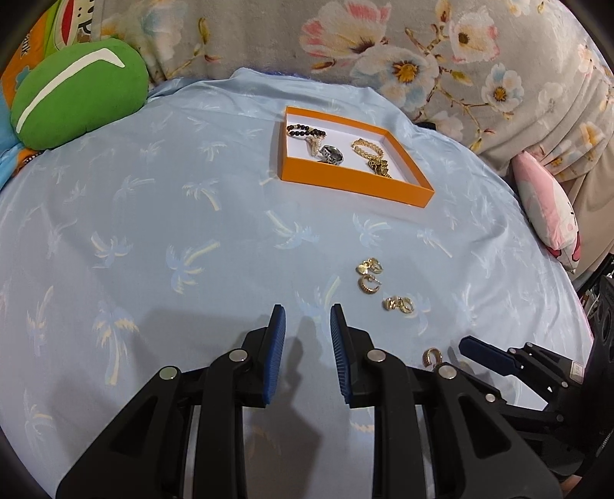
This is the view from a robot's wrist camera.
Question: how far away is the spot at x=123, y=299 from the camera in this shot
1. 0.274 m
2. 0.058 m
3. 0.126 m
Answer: 3. 0.126 m

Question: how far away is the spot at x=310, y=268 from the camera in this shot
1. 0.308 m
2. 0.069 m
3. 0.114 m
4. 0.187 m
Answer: 4. 0.187 m

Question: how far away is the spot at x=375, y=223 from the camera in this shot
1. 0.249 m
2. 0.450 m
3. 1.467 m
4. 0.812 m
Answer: 1. 0.249 m

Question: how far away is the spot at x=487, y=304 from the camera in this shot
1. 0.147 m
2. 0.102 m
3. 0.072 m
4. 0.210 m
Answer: 4. 0.210 m

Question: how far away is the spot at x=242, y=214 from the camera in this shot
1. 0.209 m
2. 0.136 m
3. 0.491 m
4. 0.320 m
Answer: 1. 0.209 m

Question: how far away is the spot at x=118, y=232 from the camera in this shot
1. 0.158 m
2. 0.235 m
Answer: 1. 0.158 m

